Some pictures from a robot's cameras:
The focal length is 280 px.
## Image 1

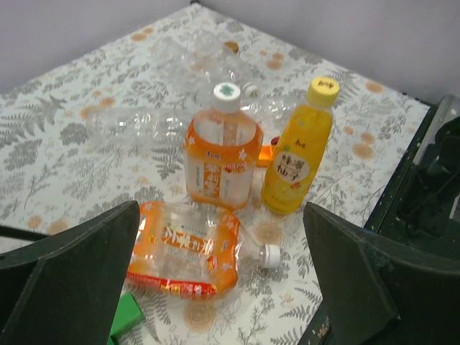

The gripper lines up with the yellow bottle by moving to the right.
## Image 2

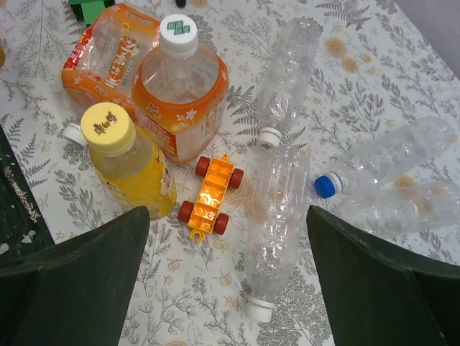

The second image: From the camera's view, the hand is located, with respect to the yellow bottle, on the right.
